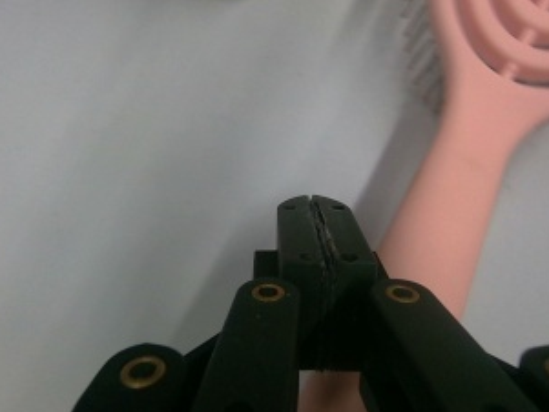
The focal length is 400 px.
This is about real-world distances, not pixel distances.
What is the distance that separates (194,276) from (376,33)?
10.6 centimetres

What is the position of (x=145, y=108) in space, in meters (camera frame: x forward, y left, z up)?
(0.143, 0.047, 0.035)

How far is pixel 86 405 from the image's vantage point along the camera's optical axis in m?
0.050

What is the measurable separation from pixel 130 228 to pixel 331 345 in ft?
0.276

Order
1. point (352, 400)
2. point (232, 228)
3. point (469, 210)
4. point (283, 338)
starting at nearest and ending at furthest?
point (283, 338) < point (352, 400) < point (469, 210) < point (232, 228)

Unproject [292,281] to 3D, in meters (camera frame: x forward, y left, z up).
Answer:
(0.077, -0.004, -0.015)

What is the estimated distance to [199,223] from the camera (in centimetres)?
13.3

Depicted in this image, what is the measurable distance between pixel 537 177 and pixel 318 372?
9.8 cm

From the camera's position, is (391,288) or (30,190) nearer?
(391,288)

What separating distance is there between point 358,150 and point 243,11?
68mm

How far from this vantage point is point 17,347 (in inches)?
5.10

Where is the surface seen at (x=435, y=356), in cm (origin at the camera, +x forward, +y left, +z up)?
(5.6, -2.3, -2.1)

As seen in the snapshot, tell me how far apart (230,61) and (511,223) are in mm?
110

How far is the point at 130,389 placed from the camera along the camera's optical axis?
5.3cm

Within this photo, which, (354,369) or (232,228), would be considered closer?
(354,369)

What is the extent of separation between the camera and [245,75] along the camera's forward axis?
0.142 metres

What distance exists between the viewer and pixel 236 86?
141 mm

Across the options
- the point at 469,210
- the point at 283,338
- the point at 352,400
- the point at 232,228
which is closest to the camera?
the point at 283,338

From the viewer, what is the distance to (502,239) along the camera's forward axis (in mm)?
124

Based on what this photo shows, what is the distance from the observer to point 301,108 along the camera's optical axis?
0.138 meters

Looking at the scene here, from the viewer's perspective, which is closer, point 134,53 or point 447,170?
point 447,170

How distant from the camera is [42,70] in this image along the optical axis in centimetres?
14.9

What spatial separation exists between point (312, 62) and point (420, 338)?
10.8 centimetres
